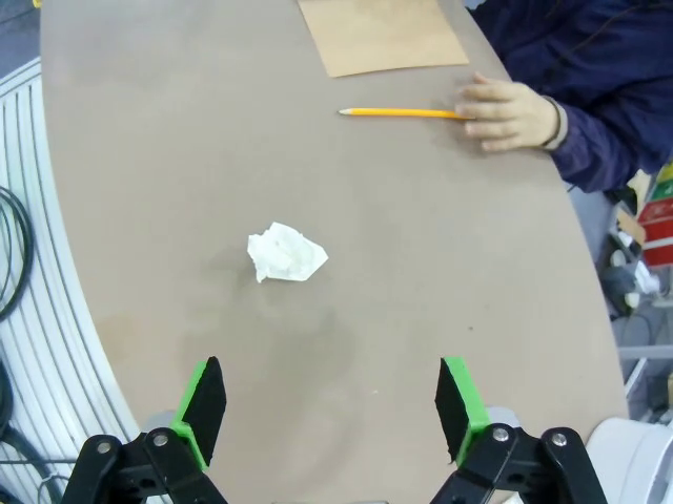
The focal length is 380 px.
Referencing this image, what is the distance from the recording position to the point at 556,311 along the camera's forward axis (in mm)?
434

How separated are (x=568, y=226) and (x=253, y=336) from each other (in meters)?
0.43

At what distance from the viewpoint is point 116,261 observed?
330 mm

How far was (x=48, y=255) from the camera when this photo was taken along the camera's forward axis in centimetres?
43.4

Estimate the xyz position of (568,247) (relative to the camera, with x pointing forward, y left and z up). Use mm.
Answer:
(452, -314, 19)

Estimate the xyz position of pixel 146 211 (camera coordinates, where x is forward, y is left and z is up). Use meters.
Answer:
(0.343, 0.187, 0.049)

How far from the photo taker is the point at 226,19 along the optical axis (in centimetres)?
38.6

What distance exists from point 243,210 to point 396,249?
161 millimetres

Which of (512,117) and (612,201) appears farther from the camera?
(612,201)

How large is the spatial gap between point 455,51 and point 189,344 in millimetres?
487

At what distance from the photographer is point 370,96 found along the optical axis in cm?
41.2

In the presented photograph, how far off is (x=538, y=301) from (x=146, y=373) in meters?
0.45

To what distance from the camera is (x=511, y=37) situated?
486 mm

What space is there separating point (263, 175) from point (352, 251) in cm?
11.8

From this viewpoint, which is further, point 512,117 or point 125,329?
point 512,117

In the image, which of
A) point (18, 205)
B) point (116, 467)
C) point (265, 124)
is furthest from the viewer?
point (18, 205)

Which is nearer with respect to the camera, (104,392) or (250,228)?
(250,228)

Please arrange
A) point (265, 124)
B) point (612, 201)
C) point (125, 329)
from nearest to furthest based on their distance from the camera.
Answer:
point (125, 329), point (265, 124), point (612, 201)

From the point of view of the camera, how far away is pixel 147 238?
340mm

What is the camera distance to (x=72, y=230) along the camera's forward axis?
0.32 m

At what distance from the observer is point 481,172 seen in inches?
16.99

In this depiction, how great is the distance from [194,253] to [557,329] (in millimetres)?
441

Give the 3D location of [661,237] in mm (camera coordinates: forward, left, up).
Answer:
(1528, -1766, 127)
